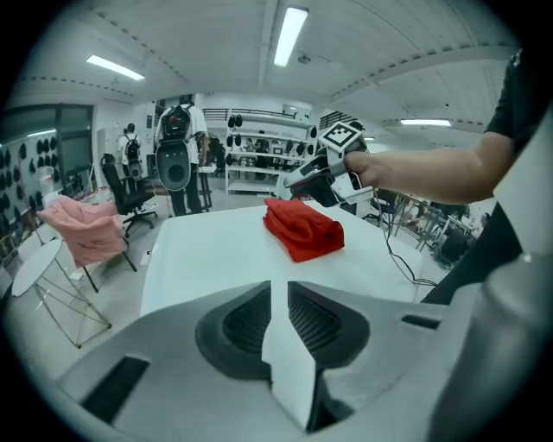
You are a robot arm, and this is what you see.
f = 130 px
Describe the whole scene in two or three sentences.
A gripper faces a white table with a folded red cloth on it, while a person's arm reaches in from the right holding a device with a black-and-white square marker. Behind the table is a bright workshop-like room with shelves, office chairs and people wearing backpacks. A pink cloth is draped over a chair on the left, next to a small round white table.
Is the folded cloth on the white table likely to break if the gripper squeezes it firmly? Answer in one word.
No
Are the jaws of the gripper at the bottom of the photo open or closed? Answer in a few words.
Open, with a gap between
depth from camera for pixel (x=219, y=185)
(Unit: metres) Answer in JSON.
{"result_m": 3.63}
